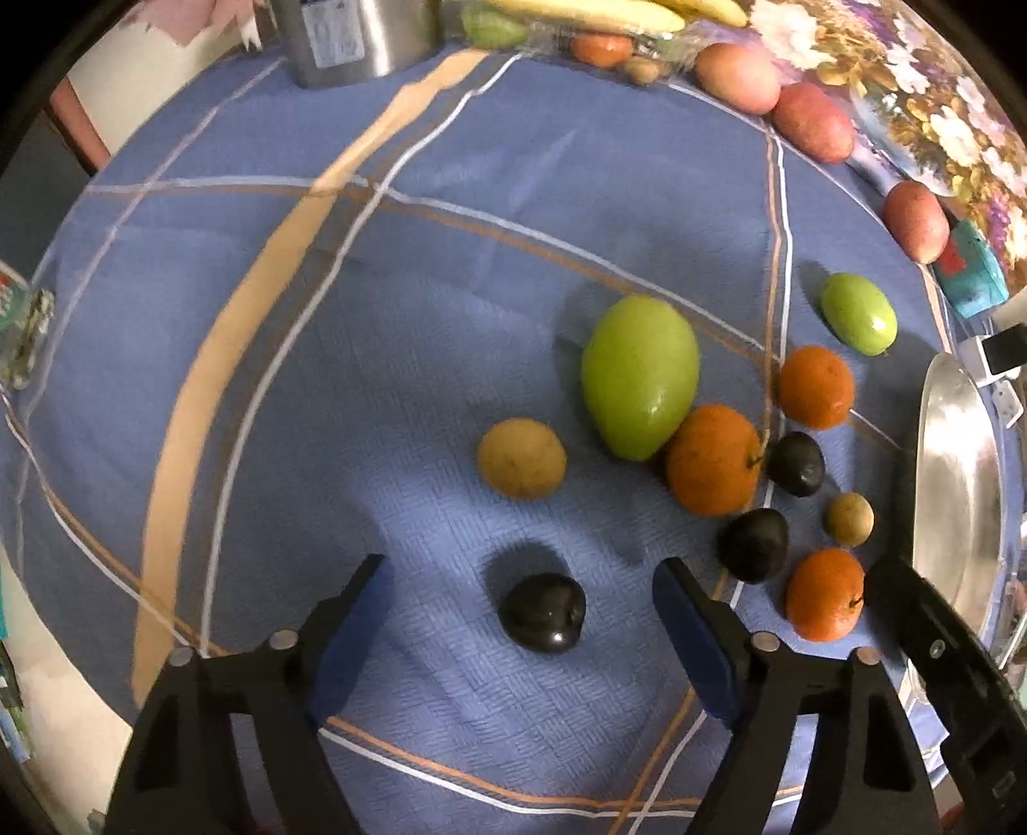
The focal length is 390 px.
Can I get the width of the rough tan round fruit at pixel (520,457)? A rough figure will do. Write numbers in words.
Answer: three centimetres
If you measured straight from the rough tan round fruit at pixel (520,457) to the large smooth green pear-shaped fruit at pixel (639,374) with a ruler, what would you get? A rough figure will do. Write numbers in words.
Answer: four centimetres
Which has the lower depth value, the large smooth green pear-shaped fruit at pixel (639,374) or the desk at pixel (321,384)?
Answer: the large smooth green pear-shaped fruit
